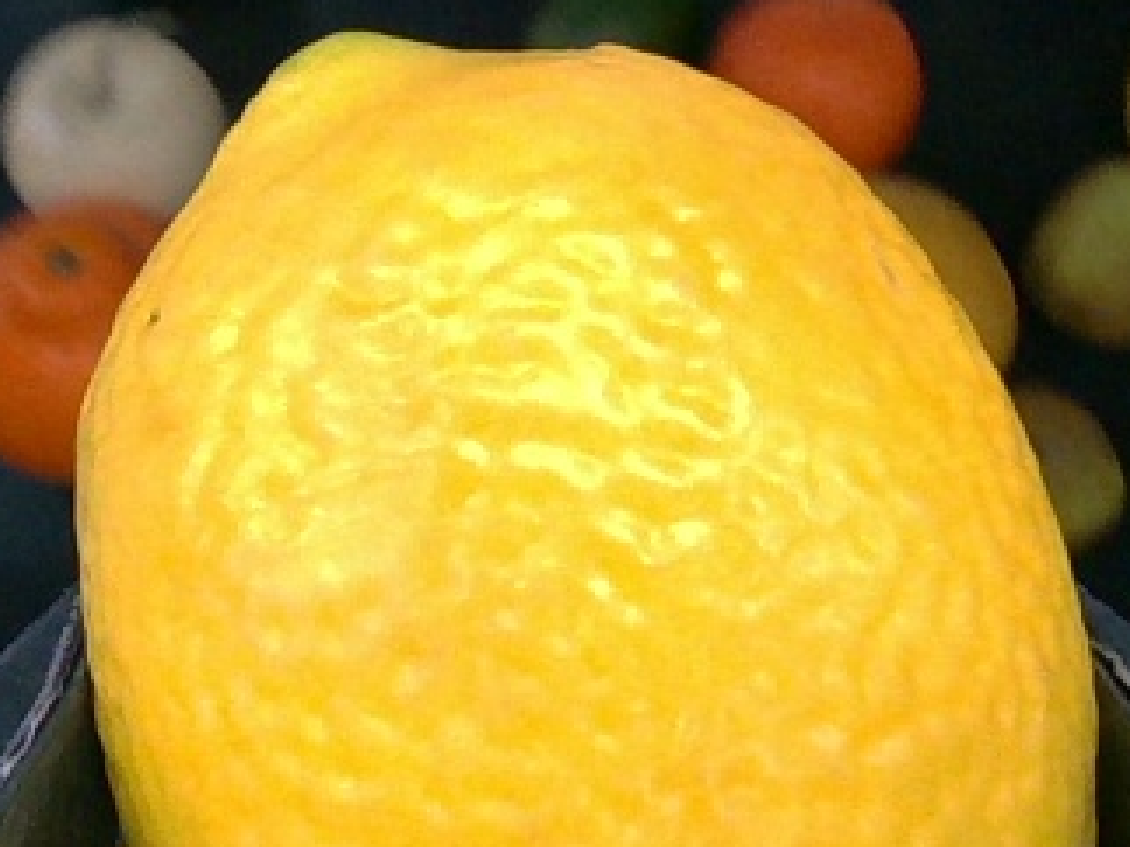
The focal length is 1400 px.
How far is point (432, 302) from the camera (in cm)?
7.5
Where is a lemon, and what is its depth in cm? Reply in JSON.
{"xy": [599, 589], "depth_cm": 7.1}
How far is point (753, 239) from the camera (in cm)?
7.9
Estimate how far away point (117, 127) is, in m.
0.501
